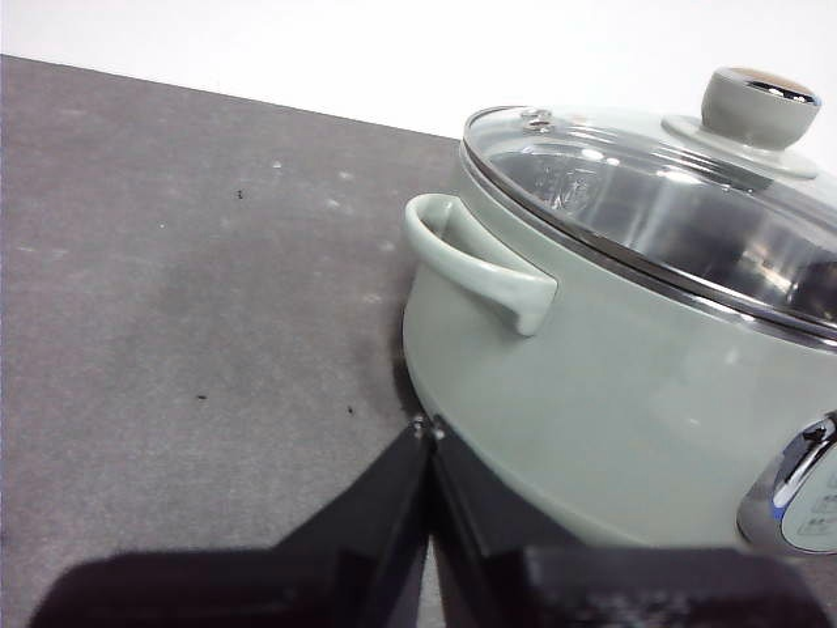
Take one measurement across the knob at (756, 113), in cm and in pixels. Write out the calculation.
Real span ~ 3.0 cm
Endpoints: (746, 143), (770, 75)
Span in pixels = sqrt((770 - 746)**2 + (143 - 75)**2) = 72 px
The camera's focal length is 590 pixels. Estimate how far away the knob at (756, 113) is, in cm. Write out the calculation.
Distance = focal length * real span / span in pixels = 590 * 3.0 / 72 = 24.6 cm
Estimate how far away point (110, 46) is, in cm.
66.3
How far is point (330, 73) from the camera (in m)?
0.728
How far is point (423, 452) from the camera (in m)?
0.111
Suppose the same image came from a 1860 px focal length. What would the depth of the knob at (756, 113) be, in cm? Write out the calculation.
Distance = focal length * real span / span in pixels = 1860 * 3.0 / 72 = 77.5 cm
